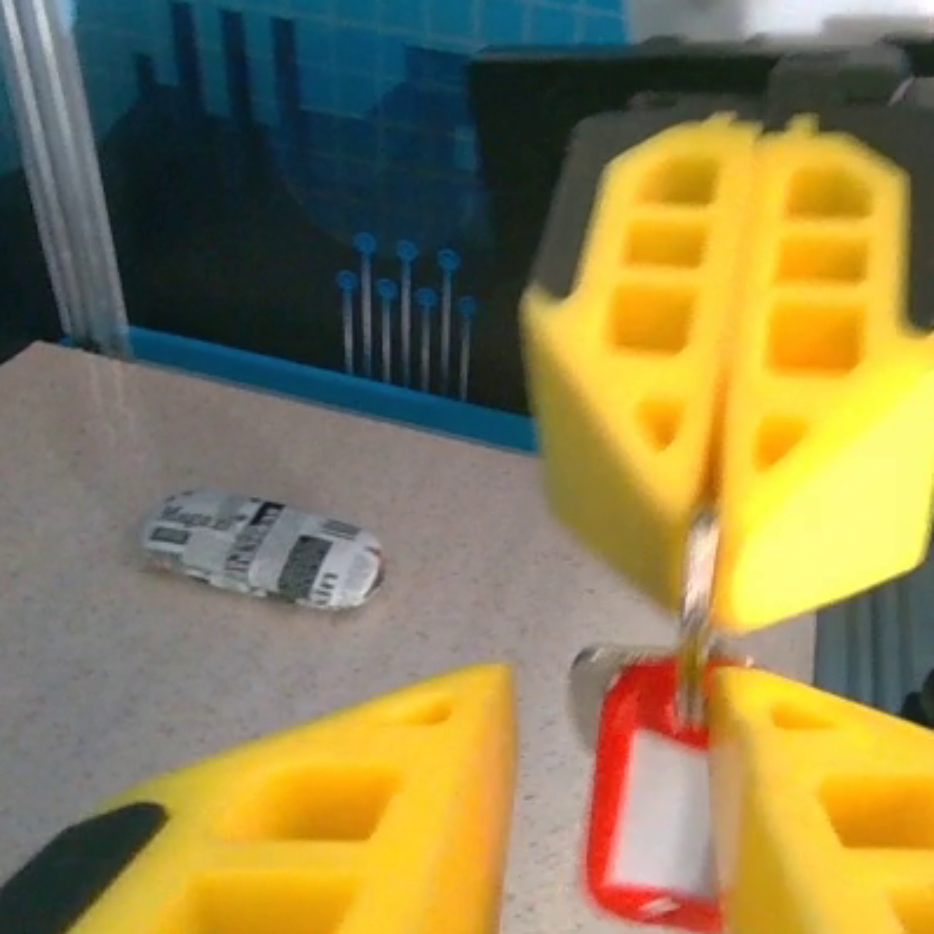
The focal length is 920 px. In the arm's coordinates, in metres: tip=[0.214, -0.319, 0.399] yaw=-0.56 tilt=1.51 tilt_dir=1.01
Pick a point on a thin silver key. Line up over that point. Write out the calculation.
Thin silver key: at (695, 569)
Spot straight below the gripper: below the image
Gap right in the image ≈ 0.007 m
Gap up in the image ≈ 0.006 m
Image right, in the arm's axes = (cos(yaw), sin(yaw)) = (cos(-0.56), sin(-0.56)) = (0.847, -0.531)
Image up, in the arm's axes = (-sin(yaw), cos(yaw)) = (0.531, 0.847)
Move = gap right × image right + gap up × image up = 0.007 × (0.847, -0.531) + 0.006 × (0.531, 0.847) = (0.009, 0.001) m
New position = tip + move = (0.214, -0.319) + (0.009, 0.001) = (0.223, -0.318) m
Length of the move = √(0.009² + 0.001²) = 0.009 m
Lined up to begin with (within 0.02 m)? 0.009 < 0.02, so yes
